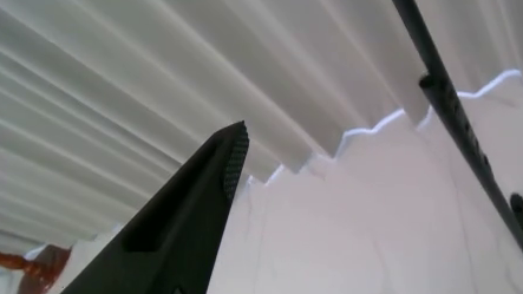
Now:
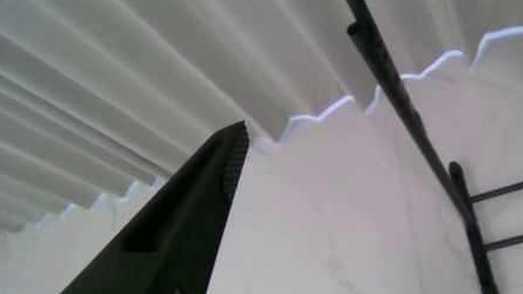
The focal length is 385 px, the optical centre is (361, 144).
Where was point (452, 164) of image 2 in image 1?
[514, 196]
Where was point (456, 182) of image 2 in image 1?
[518, 215]
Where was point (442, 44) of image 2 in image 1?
[500, 65]
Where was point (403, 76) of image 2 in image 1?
[458, 97]
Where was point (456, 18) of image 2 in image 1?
[517, 39]
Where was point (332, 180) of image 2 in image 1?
[384, 205]
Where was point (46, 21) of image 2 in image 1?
[119, 52]
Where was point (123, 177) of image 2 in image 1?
hidden
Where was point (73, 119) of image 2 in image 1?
[140, 141]
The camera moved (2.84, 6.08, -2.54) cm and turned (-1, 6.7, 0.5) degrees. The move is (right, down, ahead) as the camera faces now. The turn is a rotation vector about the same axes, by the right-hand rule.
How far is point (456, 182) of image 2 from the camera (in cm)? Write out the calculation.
Same point in image 1: (518, 215)
Lens distortion: small
Without the rotation = (518, 215) rotated by (1, -6.7, -0.5) degrees = (468, 204)
Shift in y = 204 - 182 = 22 px
Pixels from centre = 204 - 144 = 60 px
Depth = (focal length * move down - pixels from centre * move ahead) / shift = (385 * 6.08 - 60 * (-2.54)) / 22 = (2340.8 - (-152.4)) / 22 = 2493.2 / 22 = 113.3 cm
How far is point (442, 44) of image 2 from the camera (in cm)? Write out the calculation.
Same point in image 1: (500, 65)
Lens distortion: small
Without the rotation = (500, 65) rotated by (1, -6.7, -0.5) degrees = (451, 60)
Shift in y = 60 - 44 = 16 px
Pixels from centre = 60 - 144 = -84 px
Depth = (focal length * move down - pixels from centre * move ahead) / shift = (385 * 6.08 - (-84) * (-2.54)) / 16 = (2340.8 - 213.36) / 16 = 2127.44 / 16 = 133.0 cm
